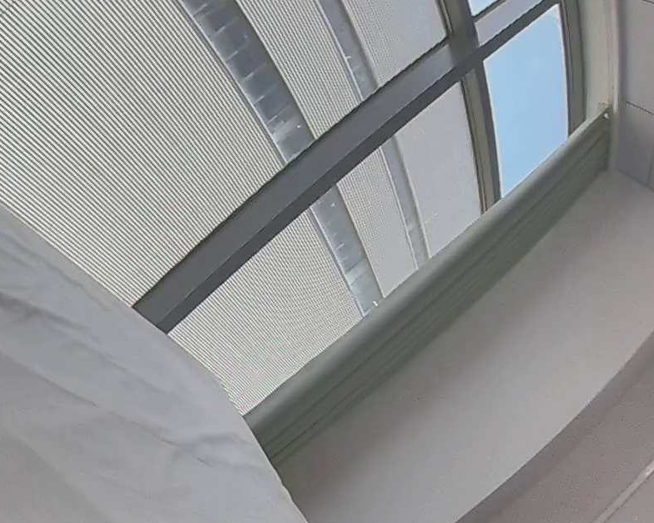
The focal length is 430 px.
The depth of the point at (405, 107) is 1648 mm.
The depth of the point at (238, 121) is 1401 mm.
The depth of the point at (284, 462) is 2045 mm.
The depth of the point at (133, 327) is 1060 mm.
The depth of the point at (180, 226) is 1436 mm.
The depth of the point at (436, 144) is 1947 mm.
